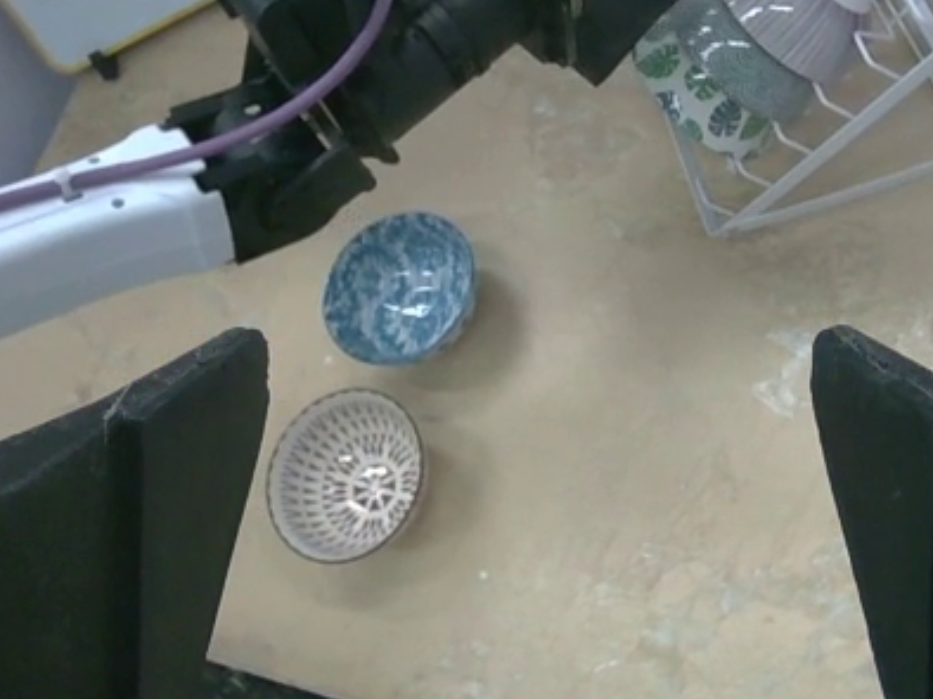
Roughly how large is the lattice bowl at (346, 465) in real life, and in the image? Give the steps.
Real size: about 11.1 cm
Edge pixels: (346, 392), (346, 560)
Size in pixels = 560 - 392 = 168 px
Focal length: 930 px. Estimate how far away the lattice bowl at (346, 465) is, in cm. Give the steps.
Distance from the camera = focal length * real size / size in pixels = 930 * 11.1 / 168 = 61.4 cm
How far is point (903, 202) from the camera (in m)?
0.638
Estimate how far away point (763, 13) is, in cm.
53.5
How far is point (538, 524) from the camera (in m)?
0.618
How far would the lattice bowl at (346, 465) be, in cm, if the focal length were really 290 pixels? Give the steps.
Distance from the camera = focal length * real size / size in pixels = 290 * 11.1 / 168 = 19.2 cm
